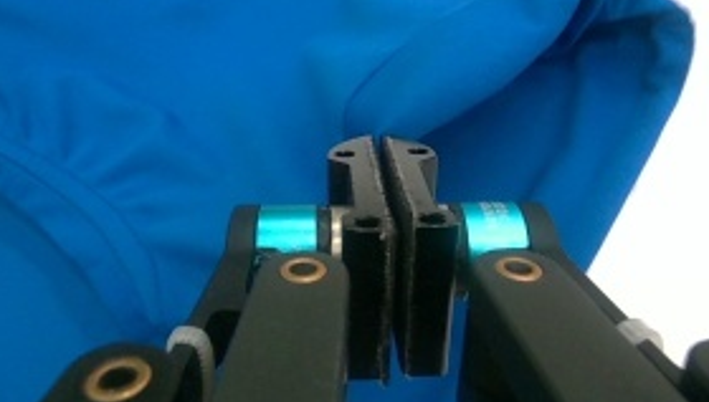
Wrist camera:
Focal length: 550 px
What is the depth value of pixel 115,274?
About 7.4 inches.
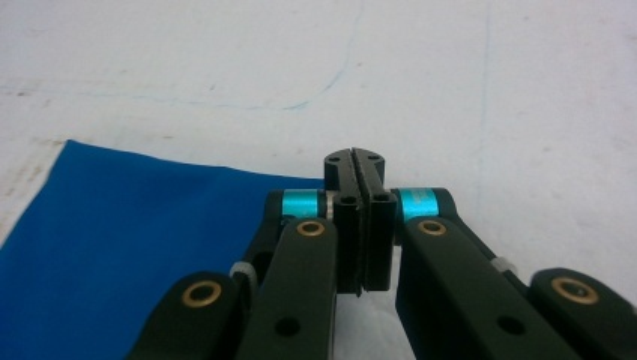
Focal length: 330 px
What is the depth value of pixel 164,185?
About 6.1 inches.
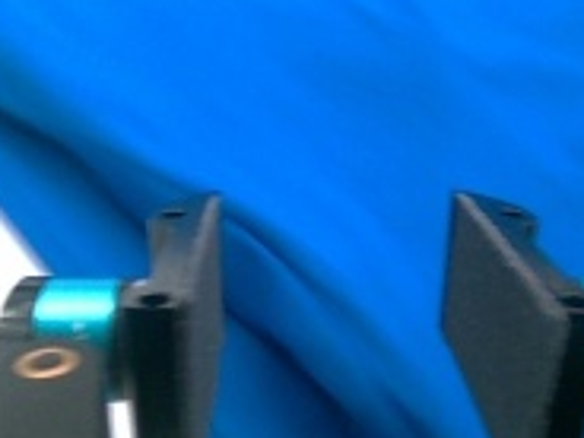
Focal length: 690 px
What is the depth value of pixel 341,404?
About 6.4 inches.
